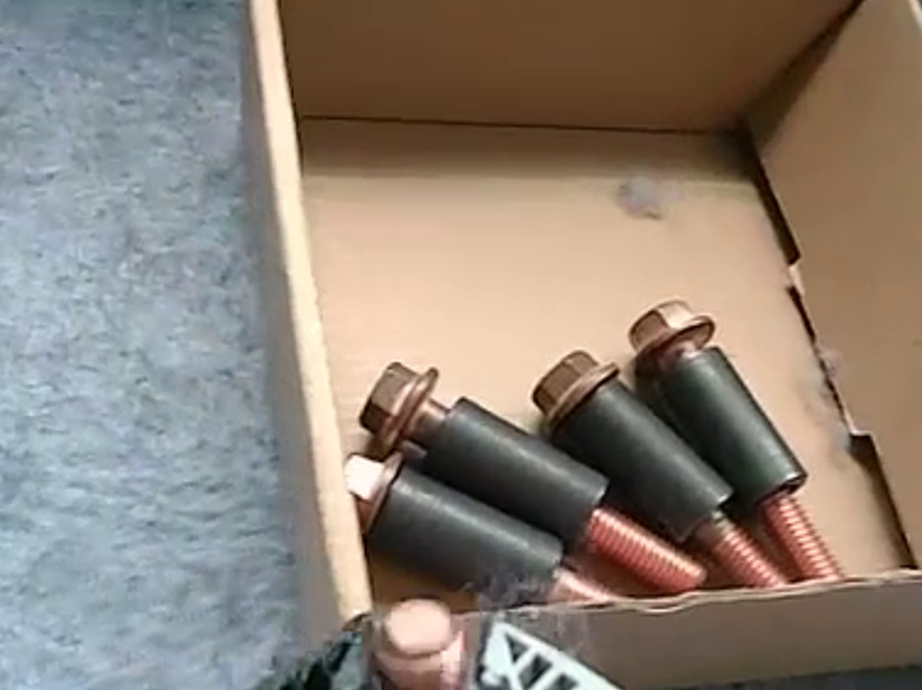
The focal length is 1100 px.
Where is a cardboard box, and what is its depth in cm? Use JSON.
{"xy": [514, 140], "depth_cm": 27.8}
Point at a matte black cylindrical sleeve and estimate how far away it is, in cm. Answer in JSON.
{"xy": [480, 456], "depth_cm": 21.2}
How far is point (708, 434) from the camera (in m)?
0.231
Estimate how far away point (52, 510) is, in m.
0.210
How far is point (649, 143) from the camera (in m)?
0.287
